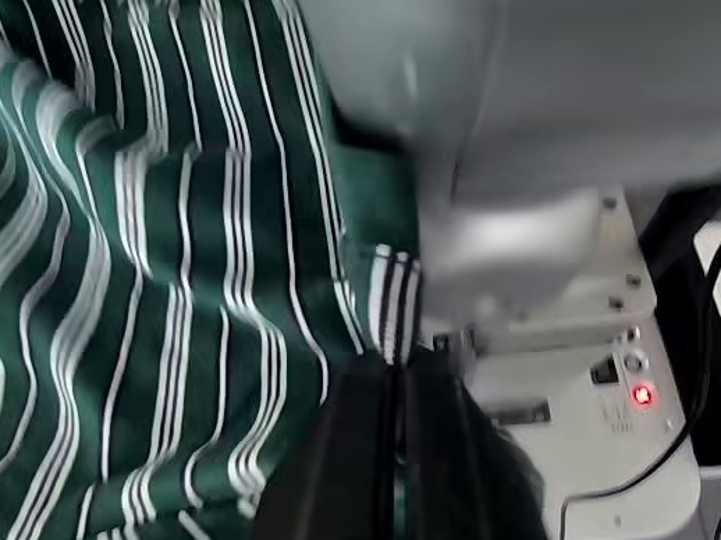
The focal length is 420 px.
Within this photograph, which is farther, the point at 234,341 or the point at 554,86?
the point at 234,341

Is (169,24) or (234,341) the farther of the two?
(169,24)

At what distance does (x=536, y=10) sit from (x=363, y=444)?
68 mm

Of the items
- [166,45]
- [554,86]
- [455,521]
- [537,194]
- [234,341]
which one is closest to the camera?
[455,521]

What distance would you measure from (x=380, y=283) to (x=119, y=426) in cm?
10.4

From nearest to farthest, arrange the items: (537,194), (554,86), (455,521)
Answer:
(455,521) → (554,86) → (537,194)

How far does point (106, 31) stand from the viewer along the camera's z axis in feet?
0.804

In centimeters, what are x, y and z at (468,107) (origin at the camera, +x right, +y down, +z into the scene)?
(2.0, -2.9, 7.9)

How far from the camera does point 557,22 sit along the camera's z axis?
6.4 cm

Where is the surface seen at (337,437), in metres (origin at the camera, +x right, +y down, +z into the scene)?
(-0.004, 0.027, 0.065)

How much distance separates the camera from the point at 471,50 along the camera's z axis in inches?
2.68

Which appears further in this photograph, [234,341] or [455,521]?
[234,341]

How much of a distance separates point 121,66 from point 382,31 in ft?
0.693

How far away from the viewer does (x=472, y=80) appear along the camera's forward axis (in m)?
0.073

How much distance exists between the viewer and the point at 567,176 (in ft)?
0.323

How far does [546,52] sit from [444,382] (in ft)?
0.182

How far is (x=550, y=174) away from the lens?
9.7cm

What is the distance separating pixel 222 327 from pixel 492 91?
0.370 ft

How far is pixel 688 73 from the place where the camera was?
0.071 metres

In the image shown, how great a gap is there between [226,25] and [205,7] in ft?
0.068

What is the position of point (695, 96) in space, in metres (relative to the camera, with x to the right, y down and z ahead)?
(0.060, -0.031, 0.076)

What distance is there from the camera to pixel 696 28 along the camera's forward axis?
6.5 centimetres

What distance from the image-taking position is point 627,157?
0.092m
